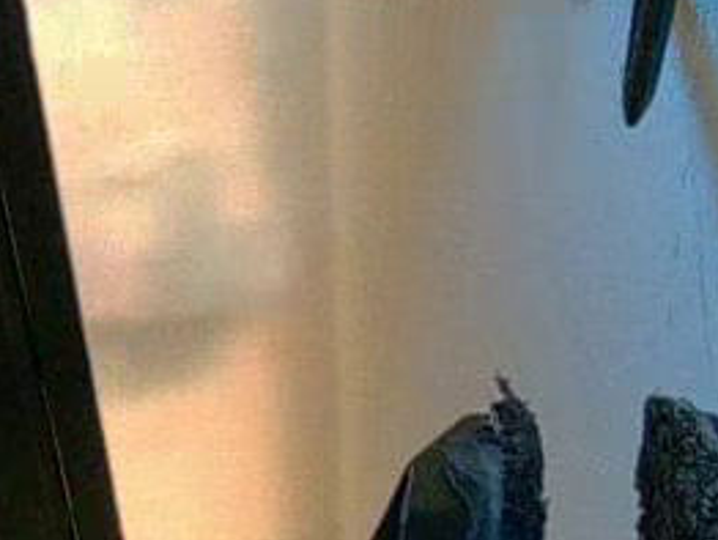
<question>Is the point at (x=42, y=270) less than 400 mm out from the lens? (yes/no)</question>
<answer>no</answer>
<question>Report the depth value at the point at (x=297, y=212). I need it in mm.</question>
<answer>802 mm</answer>
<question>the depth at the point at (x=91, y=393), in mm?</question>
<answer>870 mm</answer>
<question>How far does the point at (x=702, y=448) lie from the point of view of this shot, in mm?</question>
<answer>91 mm</answer>
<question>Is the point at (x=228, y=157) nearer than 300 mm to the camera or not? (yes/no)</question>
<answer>no</answer>
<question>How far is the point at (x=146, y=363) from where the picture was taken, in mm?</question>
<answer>857 mm</answer>
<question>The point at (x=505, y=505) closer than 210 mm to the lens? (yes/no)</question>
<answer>yes</answer>
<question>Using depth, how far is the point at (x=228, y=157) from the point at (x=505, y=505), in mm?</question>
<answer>706 mm</answer>
